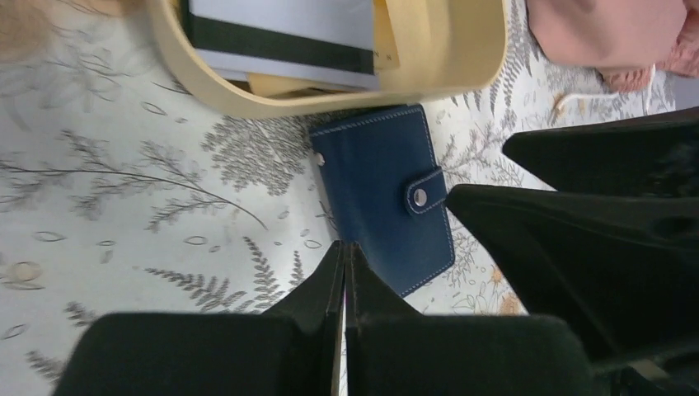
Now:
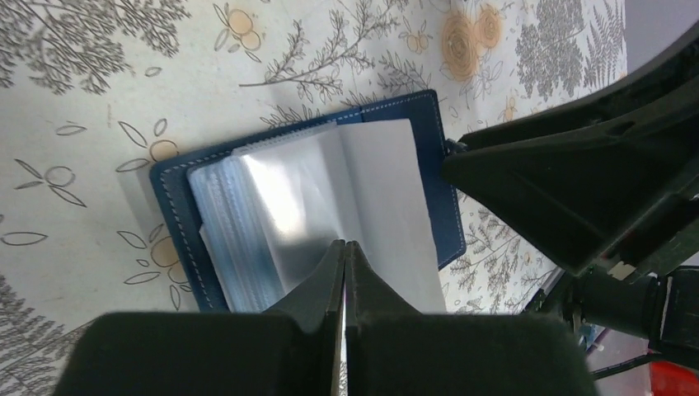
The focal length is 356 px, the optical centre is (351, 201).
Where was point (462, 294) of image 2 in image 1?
hidden
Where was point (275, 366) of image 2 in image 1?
on the gripper
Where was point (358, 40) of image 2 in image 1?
[483, 149]
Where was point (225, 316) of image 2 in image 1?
on the gripper
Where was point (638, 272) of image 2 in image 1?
moved
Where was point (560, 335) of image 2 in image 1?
on the gripper
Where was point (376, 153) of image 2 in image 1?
hidden
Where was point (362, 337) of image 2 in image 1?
on the gripper
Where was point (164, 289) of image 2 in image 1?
hidden
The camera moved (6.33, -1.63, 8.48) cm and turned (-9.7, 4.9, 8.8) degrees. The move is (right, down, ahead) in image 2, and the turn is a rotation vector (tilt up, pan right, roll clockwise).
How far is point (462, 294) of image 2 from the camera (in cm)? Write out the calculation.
Match in image 1: hidden, so can't triangulate
Estimated depth ≈ 25.8 cm
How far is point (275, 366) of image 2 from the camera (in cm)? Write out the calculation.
Match in image 1: it moves with the camera, so can't triangulate
Estimated depth ≈ 3.1 cm
